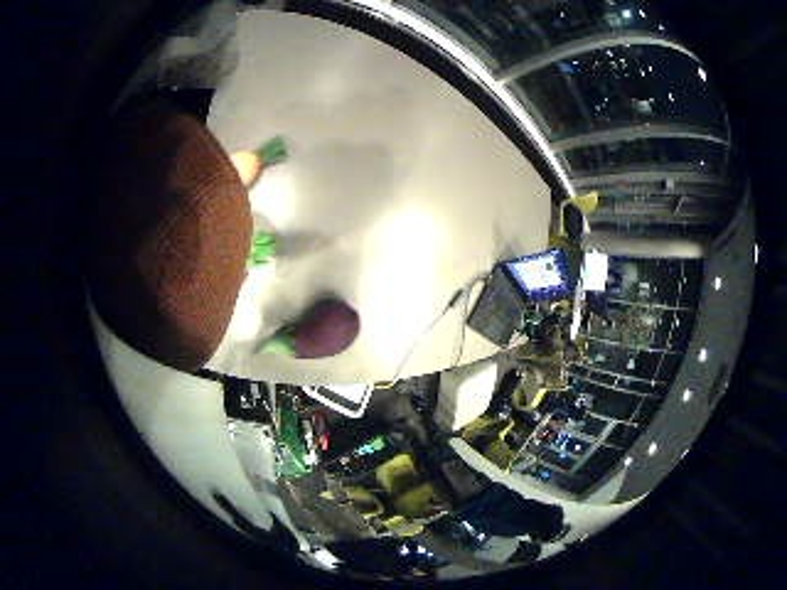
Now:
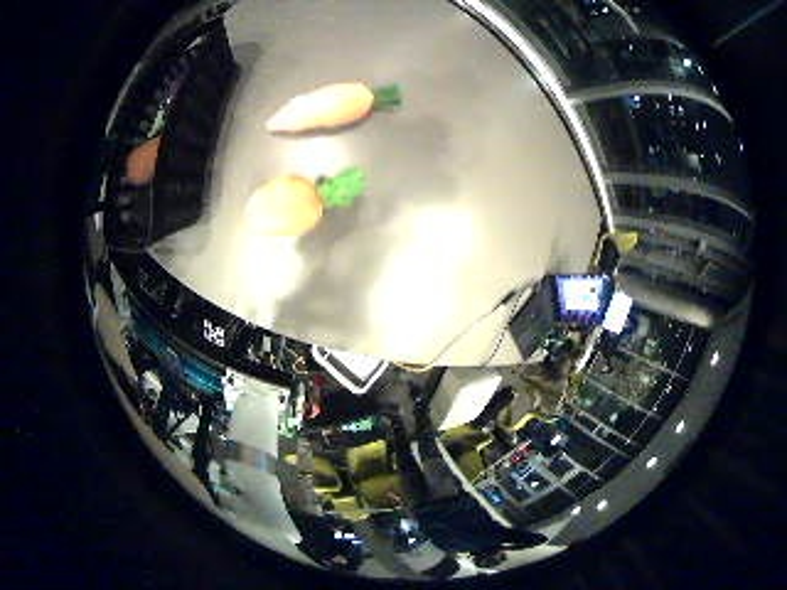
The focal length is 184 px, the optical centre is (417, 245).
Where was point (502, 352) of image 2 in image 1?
[472, 349]
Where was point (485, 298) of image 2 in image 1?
[432, 306]
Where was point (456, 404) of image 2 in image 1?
[459, 402]
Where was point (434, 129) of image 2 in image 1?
[327, 163]
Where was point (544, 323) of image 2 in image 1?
[510, 308]
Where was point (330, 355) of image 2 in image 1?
[320, 387]
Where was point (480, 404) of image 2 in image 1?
[485, 395]
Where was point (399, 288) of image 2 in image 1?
hidden
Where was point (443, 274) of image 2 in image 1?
[374, 296]
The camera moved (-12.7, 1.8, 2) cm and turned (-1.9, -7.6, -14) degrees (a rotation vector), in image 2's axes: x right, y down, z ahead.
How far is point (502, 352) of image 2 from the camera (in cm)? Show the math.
Match in image 1: (472, 349)
Lens distortion: too large to triangulate
Estimated depth ≈ 58.4 cm
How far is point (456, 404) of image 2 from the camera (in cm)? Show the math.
Match in image 1: (459, 402)
Lens distortion: too large to triangulate
Estimated depth ≈ 111.7 cm
